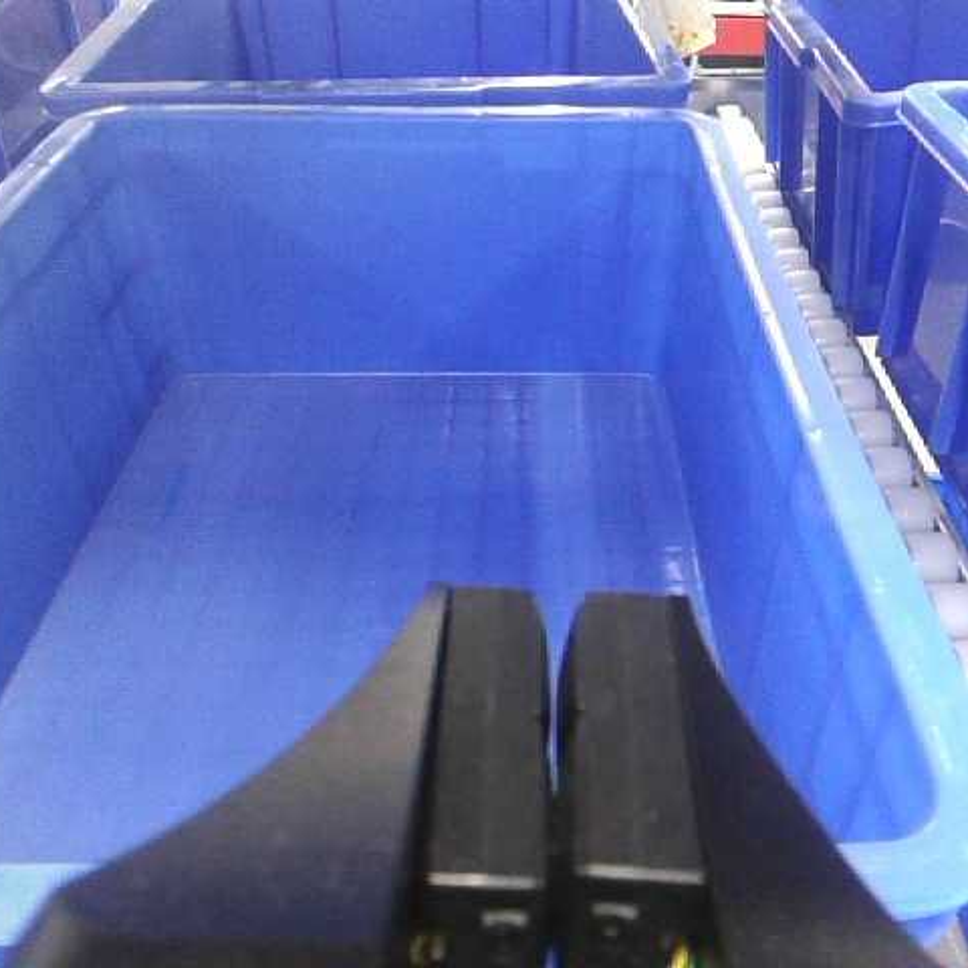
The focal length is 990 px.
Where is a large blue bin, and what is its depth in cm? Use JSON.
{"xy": [192, 51], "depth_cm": 76.6}
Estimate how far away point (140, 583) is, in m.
0.450
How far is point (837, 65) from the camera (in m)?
0.613
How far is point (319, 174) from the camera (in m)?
0.510
